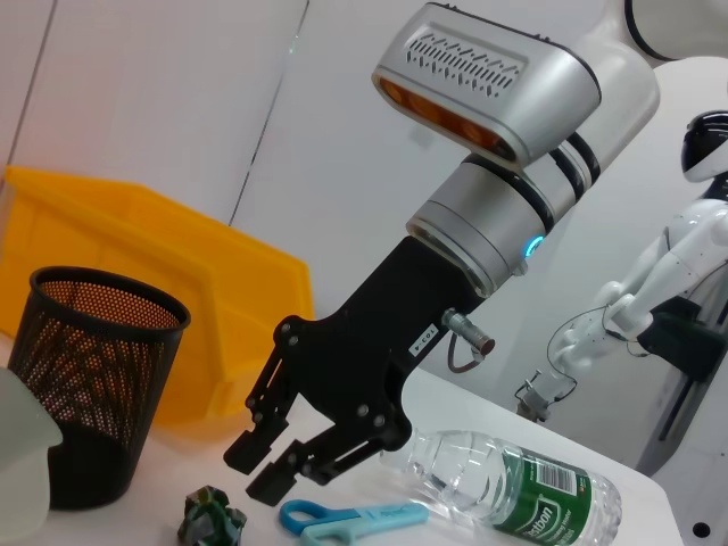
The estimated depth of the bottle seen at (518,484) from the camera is 49 cm.
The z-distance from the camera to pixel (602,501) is 50 cm.
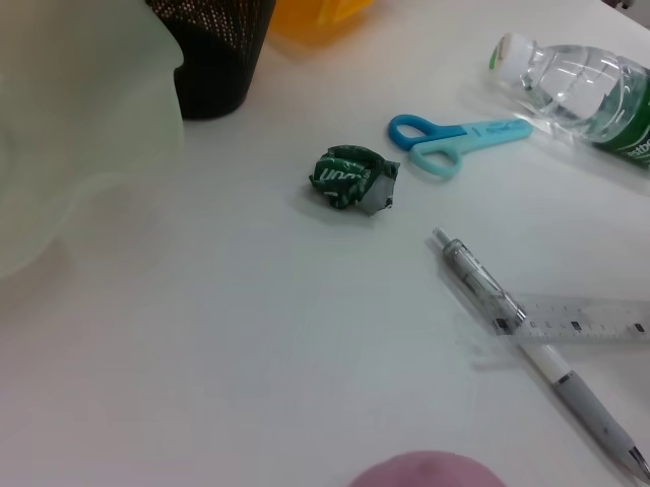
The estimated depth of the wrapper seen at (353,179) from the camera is 31 cm.
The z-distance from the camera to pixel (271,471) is 22 cm.
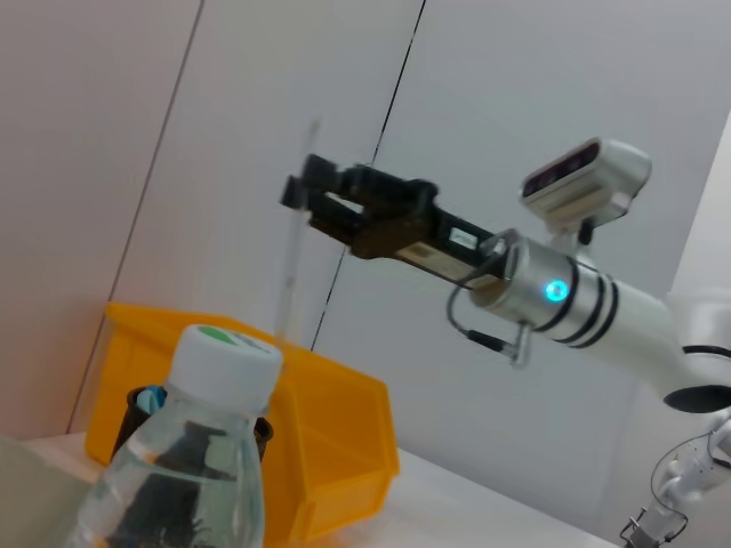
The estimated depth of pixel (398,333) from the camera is 92 cm.
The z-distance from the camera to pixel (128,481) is 20 cm.
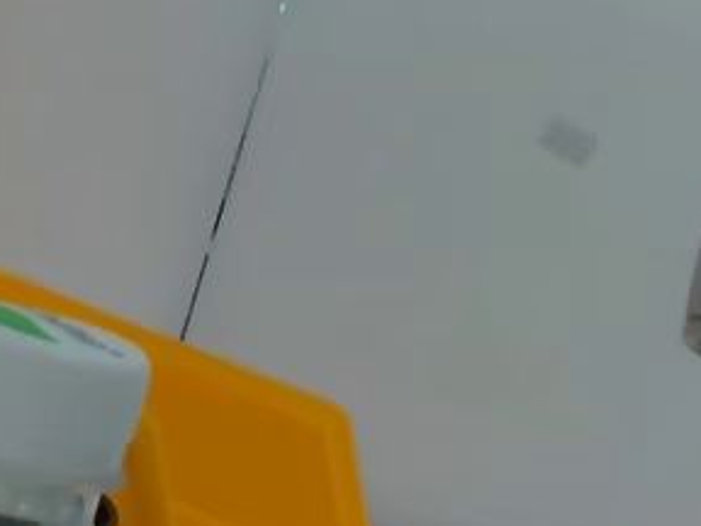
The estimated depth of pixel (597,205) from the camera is 89 cm.
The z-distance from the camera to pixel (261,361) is 95 cm.
